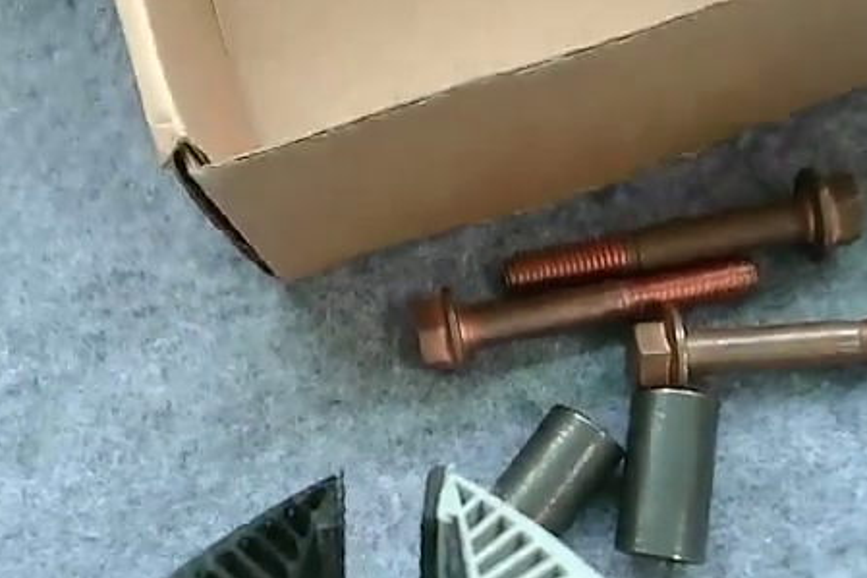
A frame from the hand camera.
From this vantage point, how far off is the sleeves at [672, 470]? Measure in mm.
Estimated at 171 mm.

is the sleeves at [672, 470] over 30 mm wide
no

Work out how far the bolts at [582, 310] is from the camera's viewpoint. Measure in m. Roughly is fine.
0.19 m from the camera.

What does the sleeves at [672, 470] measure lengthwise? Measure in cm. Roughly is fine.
3 cm end to end.

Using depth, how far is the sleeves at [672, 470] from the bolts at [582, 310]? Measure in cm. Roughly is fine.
4 cm

